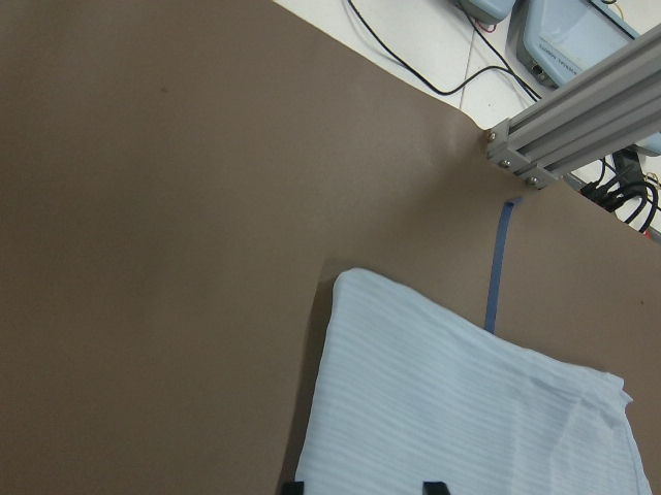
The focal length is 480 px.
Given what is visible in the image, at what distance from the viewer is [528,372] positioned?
37.0cm

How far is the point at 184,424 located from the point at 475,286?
0.232 m

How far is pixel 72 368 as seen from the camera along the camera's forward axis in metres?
0.235

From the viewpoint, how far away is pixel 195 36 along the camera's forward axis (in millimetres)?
318

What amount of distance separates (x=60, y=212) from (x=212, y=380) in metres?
0.120

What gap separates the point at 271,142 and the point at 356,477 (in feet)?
0.714

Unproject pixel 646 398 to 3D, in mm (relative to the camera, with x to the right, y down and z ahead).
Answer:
(283, 133, 429)

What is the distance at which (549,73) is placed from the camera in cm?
64.5

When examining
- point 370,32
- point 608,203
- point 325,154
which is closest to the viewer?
point 325,154

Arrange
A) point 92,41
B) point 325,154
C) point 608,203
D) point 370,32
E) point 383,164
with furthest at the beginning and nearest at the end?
point 608,203 > point 370,32 > point 383,164 > point 325,154 > point 92,41

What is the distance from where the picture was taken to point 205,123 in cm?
30.4

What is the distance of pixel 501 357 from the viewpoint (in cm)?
36.2

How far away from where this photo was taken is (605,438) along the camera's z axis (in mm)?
391

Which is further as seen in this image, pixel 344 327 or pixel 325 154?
pixel 325 154

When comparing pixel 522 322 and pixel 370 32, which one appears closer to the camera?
pixel 522 322

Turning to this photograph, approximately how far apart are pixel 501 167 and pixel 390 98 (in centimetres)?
11.5

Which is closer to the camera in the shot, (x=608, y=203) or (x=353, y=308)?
(x=353, y=308)

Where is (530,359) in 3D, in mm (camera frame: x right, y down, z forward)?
(155, 85, 375)

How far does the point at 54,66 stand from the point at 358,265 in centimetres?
21.8

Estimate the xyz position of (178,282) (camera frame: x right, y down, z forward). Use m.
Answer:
(-0.086, 0.018, 0.270)

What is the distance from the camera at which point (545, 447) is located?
0.360m

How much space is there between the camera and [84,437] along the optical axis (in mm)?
230

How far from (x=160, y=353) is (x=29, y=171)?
0.384 feet
